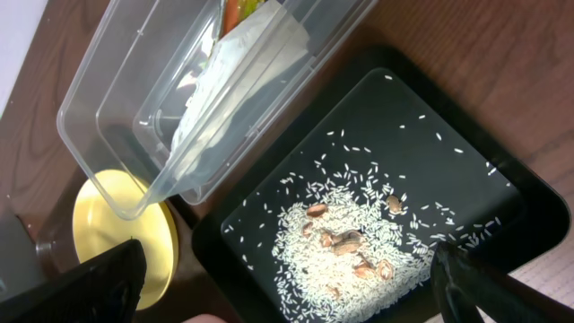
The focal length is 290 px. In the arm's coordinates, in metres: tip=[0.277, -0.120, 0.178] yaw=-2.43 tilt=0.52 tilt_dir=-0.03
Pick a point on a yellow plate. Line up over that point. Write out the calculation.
Yellow plate: pixel (100, 229)
Spot straight below the gripper: (363, 183)
Error right in the image ≈ -0.361 m
Error up in the image ≈ -0.093 m
Image right, in the arm's axes = (cos(yaw), sin(yaw)) = (cos(-2.43), sin(-2.43)) = (-0.757, -0.653)
Image up, in the arm's axes = (-sin(yaw), cos(yaw)) = (0.653, -0.757)
Move = error right × image right + error up × image up = -0.361 × (-0.757, -0.653) + (-0.093) × (0.653, -0.757) = (0.213, 0.306) m
Goal = tip + move = (0.277, -0.120) + (0.213, 0.306) = (0.490, 0.186) m
Distance to move = √(0.213² + 0.306²) = 0.373 m
Lined up before moving (within 0.02 m)? 0.373 ≥ 0.02, so no
